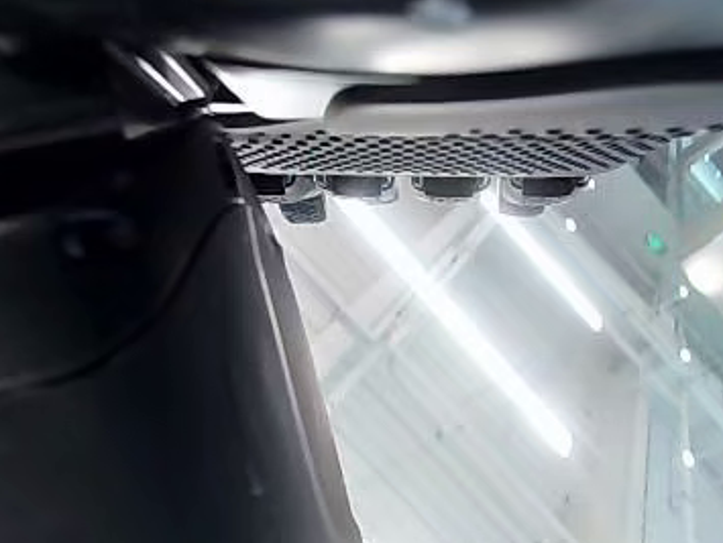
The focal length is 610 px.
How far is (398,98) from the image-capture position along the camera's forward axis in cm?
6.0

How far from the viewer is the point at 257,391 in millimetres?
61

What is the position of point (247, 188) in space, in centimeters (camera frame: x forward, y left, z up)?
(6.6, 1.2, 0.9)

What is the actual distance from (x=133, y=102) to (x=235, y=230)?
0.014 meters

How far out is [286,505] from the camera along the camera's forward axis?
6.5 centimetres

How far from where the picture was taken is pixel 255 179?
9.9cm

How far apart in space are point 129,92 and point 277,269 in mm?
28

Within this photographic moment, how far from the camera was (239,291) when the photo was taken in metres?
0.060

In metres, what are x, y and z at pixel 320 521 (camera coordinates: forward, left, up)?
(0.073, 0.005, -0.031)

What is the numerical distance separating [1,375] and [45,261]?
0.036 ft

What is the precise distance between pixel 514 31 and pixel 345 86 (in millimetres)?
16

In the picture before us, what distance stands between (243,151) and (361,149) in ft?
0.051

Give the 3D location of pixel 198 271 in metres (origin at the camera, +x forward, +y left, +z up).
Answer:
(0.054, 0.014, 0.000)

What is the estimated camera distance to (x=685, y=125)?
6.8cm

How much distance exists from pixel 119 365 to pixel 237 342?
0.013 meters

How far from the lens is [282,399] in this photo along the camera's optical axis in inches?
2.65

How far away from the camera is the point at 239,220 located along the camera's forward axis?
0.061 meters

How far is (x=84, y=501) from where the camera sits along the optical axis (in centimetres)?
5.1
